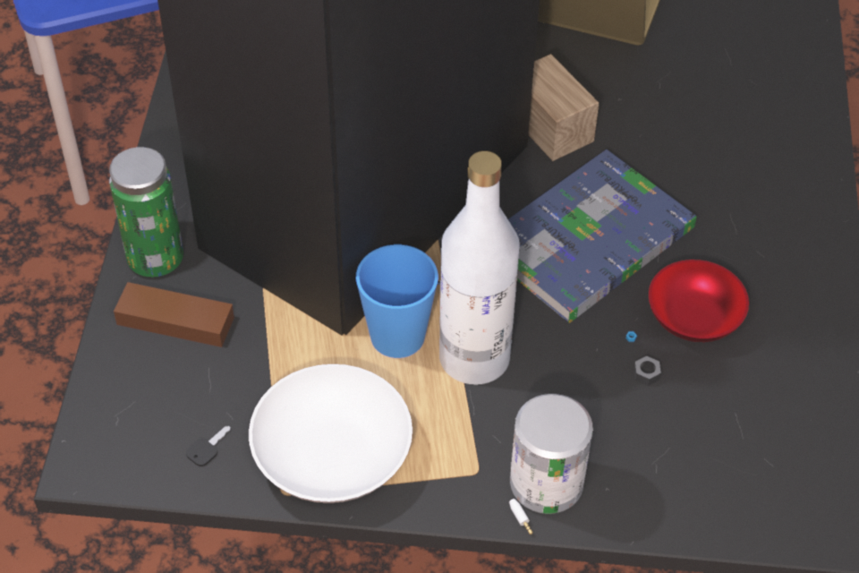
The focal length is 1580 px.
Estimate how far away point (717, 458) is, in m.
1.614
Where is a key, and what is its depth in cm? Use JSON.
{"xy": [205, 448], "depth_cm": 161.1}
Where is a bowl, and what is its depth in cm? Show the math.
Position in the image: (698, 300)
Edges: (650, 300), (748, 300)
Size in pixels = 748 - 650 = 98 px
True size ≈ 10.6 cm
Distance from the camera = focal length · true size / size in pixels = 1580 · 10.6 / 98 = 170.9 cm
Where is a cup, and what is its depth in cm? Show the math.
Position in the image: (397, 286)
Edges: (396, 245), (396, 357)
Size in pixels = 357 - 245 = 112 px
True size ≈ 12.1 cm
Distance from the camera = focal length · true size / size in pixels = 1580 · 12.1 / 112 = 170.7 cm
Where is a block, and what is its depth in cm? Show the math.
Position in the image: (174, 314)
Edges: (118, 302), (230, 326)
Size in pixels = √((230 - 118)² + (326 - 302)²) = 115 px
True size ≈ 12.5 cm
Distance from the camera = focal length · true size / size in pixels = 1580 · 12.5 / 115 = 171.7 cm
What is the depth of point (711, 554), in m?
1.545
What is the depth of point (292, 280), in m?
1.692
